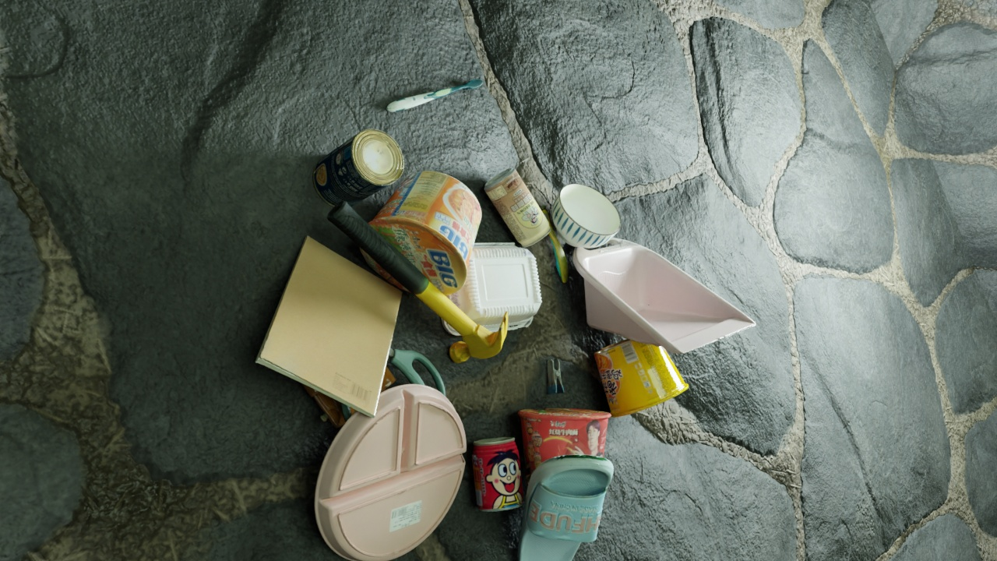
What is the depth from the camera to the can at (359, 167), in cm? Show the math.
Edge pixels: (319, 195), (397, 143)
Physical size across the line of sight ~ 12.1 cm
Size in the image = sqrt((397 - 319)**2 + (195 - 143)**2) = 94 px
Focal length ~ 710 px
Distance = focal length * physical size / size in the image = 710 * 12.1 / 94 = 91.4 cm
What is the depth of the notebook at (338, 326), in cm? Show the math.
Edge pixels: (361, 267), (312, 388)
Physical size across the line of sight ~ 15.9 cm
Size in the image = sqrt((361 - 312)**2 + (388 - 267)**2) = 131 px
Distance = focal length * physical size / size in the image = 710 * 15.9 / 131 = 86.2 cm
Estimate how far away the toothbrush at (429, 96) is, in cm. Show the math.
Edge pixels: (386, 108), (483, 82)
Physical size across the line of sight ~ 15.3 cm
Size in the image = sqrt((483 - 386)**2 + (108 - 82)**2) = 100 px
Distance = focal length * physical size / size in the image = 710 * 15.3 / 100 = 108.6 cm
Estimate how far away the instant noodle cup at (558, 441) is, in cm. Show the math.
Edge pixels: (522, 441), (606, 441)
Physical size across the line of sight ~ 12.4 cm
Size in the image = 606 - 522 = 84 px
Distance = focal length * physical size / size in the image = 710 * 12.4 / 84 = 104.8 cm
